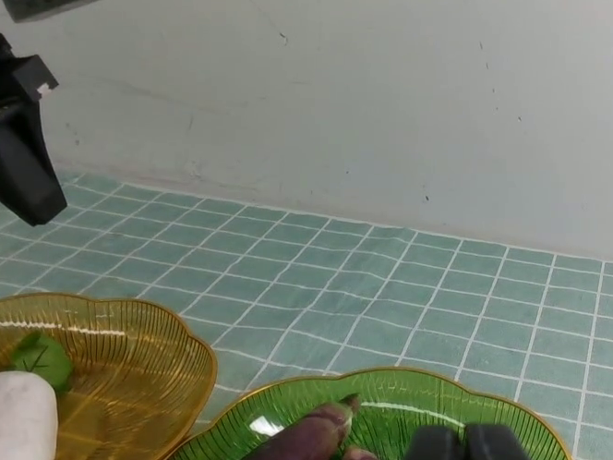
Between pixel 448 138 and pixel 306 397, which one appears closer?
pixel 306 397

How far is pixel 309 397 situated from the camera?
1.809ft

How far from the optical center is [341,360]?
25.36 inches

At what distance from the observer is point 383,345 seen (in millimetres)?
662

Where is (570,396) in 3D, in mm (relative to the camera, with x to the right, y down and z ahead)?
(192, 123, 592)

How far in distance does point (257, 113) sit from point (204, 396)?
0.405 m

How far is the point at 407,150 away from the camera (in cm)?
83.2

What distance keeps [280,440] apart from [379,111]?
412mm

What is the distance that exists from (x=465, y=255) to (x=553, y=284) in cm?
9.6

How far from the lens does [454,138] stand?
805 mm

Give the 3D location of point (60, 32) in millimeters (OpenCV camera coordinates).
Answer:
(-249, -202, 927)

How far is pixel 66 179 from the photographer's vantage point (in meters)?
0.979

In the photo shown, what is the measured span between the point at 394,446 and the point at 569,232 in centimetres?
35.9

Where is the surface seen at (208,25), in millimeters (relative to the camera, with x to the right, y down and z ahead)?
(-94, -199, 857)

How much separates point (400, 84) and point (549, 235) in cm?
20.8

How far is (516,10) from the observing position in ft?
2.391

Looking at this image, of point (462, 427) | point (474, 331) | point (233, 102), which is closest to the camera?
point (462, 427)

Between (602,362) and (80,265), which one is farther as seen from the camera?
(80,265)

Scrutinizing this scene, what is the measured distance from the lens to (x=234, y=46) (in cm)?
85.6

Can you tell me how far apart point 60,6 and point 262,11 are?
0.326m

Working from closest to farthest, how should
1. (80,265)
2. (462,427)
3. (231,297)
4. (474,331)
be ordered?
(462,427)
(474,331)
(231,297)
(80,265)

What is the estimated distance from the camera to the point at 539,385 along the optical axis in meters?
0.605

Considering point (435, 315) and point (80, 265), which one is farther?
point (80, 265)
